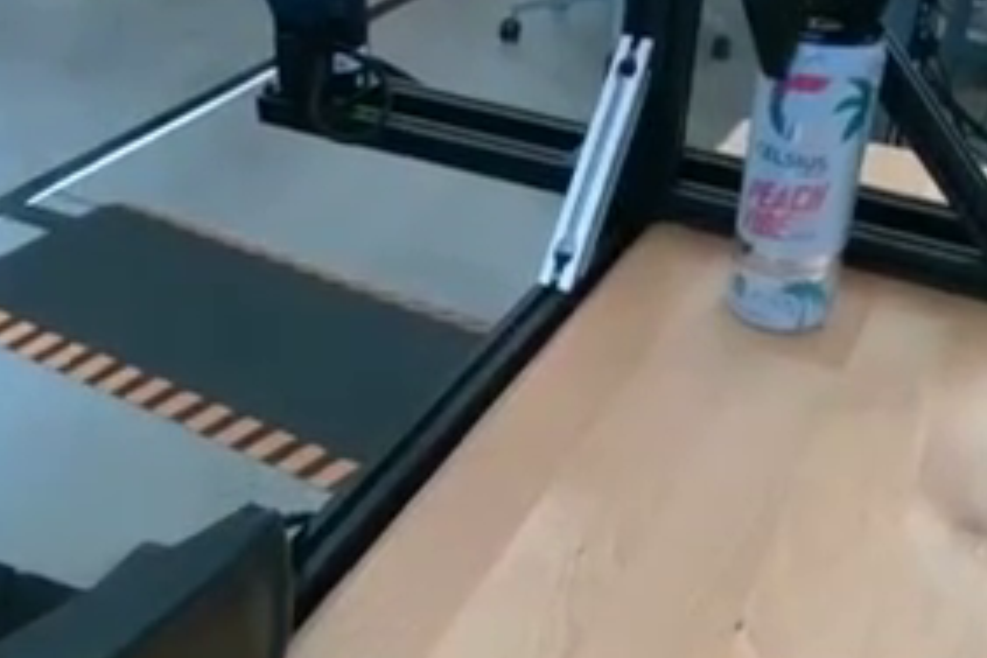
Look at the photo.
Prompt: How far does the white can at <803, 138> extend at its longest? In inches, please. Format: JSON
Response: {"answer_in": 5.8}

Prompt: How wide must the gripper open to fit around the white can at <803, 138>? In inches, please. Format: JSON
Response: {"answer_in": 2.1}

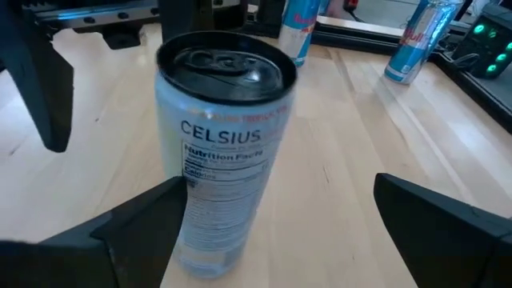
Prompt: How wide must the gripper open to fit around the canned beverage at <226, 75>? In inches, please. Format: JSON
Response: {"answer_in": 1.9}

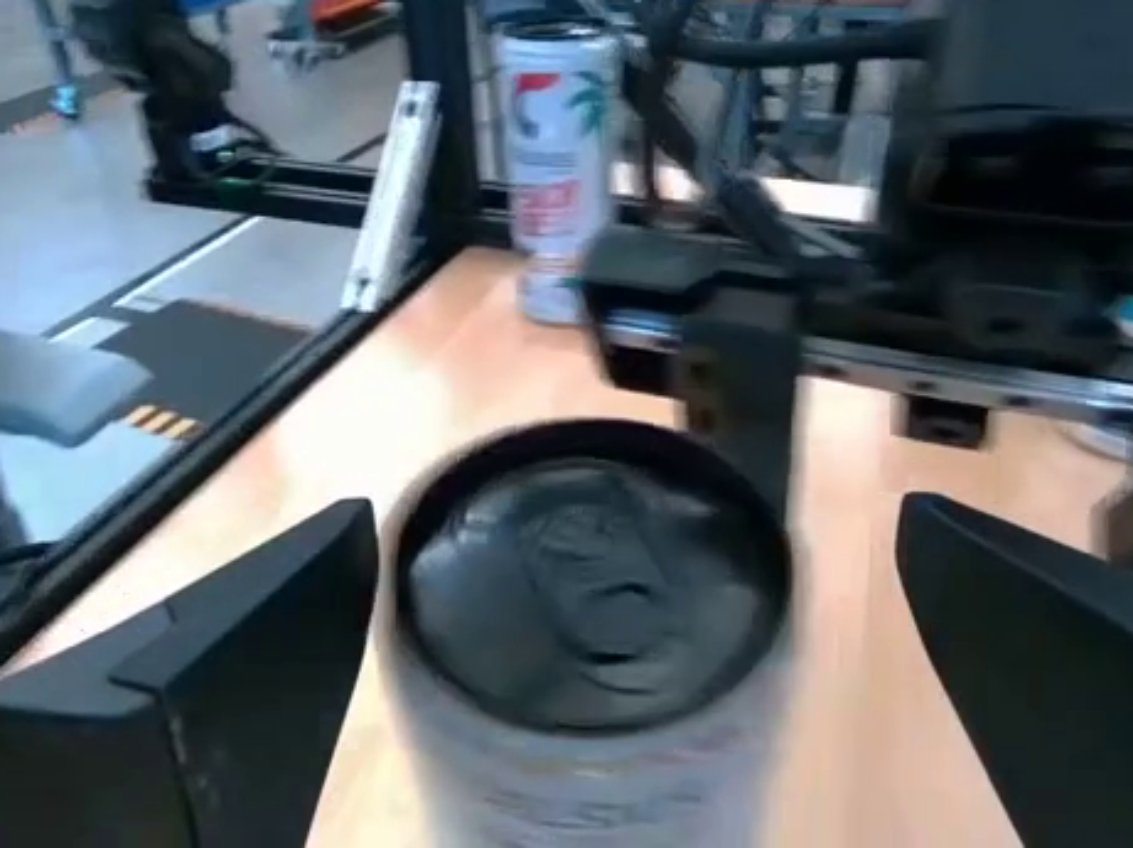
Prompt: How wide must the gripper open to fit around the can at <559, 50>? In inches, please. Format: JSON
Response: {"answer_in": 2.0}

